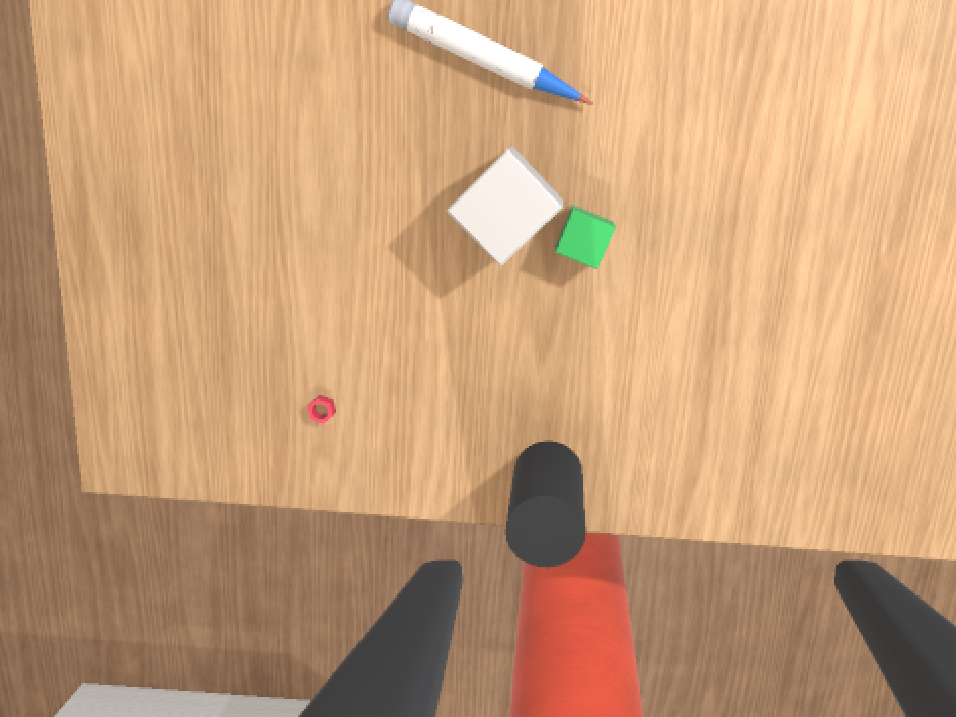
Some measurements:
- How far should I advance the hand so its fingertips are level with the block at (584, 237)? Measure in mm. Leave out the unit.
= 286
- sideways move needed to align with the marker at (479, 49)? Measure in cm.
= 4.9 left
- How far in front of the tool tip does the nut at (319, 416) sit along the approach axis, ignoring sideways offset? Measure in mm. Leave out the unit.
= 304
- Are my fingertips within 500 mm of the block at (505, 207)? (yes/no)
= Yes.
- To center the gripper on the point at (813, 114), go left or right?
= right
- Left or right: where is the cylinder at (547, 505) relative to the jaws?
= left
